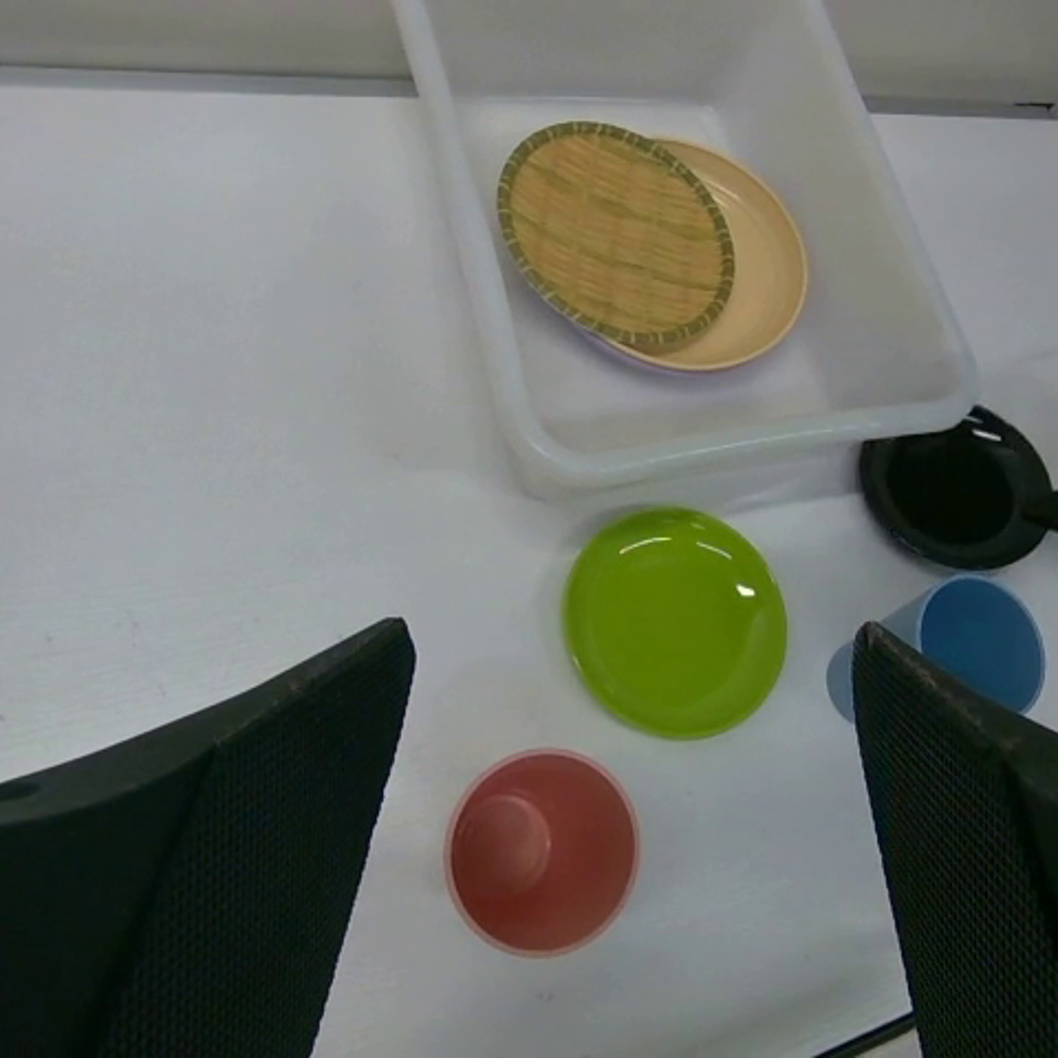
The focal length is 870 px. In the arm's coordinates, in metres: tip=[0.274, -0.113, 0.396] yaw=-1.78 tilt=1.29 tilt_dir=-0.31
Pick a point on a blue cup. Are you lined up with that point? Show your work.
Blue cup: pixel (973, 627)
Where the gripper would land if it went straight down: (430, 809)
Gap right in the image ≈ 0.304 m
Gap up in the image ≈ 0.110 m
Image right, in the arm's axes = (cos(yaw), sin(yaw)) = (cos(-1.78), sin(-1.78)) = (-0.208, -0.978)
Image up, in the arm's axes = (-sin(yaw), cos(yaw)) = (0.978, -0.208)
Move = gap right × image right + gap up × image up = 0.304 × (-0.208, -0.978) + 0.110 × (0.978, -0.208) = (0.044, -0.320) m
Target = tip + move = (0.274, -0.113) + (0.044, -0.320) = (0.318, -0.433) m
Length of the move = √(0.044² + (-0.320)²) = 0.323 m
Lined up (within 0.02 m)? 0.323 ≥ 0.02, so no
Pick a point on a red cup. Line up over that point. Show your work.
Red cup: pixel (541, 847)
Where the gripper would land if it went straight down: (430, 809)
Gap right in the image ≈ 0.058 m
Gap up in the image ≈ -0.019 m
Image right, in the arm's axes = (cos(yaw), sin(yaw)) = (cos(-1.78), sin(-1.78)) = (-0.208, -0.978)
Image up, in the arm's axes = (-sin(yaw), cos(yaw)) = (0.978, -0.208)
Move = gap right × image right + gap up × image up = 0.058 × (-0.208, -0.978) + (-0.019) × (0.978, -0.208) = (-0.031, -0.053) m
Target = tip + move = (0.274, -0.113) + (-0.031, -0.053) = (0.243, -0.166) m
Length of the move = √((-0.031)² + (-0.053)²) = 0.061 m
Already lined up (within 0.02 m)? 0.061 ≥ 0.02, so no
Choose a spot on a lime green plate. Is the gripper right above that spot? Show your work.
Lime green plate: pixel (673, 605)
Where the gripper would land if it went straight down: (430, 809)
Gap right in the image ≈ 0.140 m
Gap up in the image ≈ 0.132 m
Image right, in the arm's axes = (cos(yaw), sin(yaw)) = (cos(-1.78), sin(-1.78)) = (-0.208, -0.978)
Image up, in the arm's axes = (-sin(yaw), cos(yaw)) = (0.978, -0.208)
Move = gap right × image right + gap up × image up = 0.140 × (-0.208, -0.978) + 0.132 × (0.978, -0.208) = (0.100, -0.164) m
Target = tip + move = (0.274, -0.113) + (0.100, -0.164) = (0.374, -0.277) m
Length of the move = √(0.100² + (-0.164)²) = 0.192 m
Lined up (within 0.02 m)? 0.192 ≥ 0.02, so no
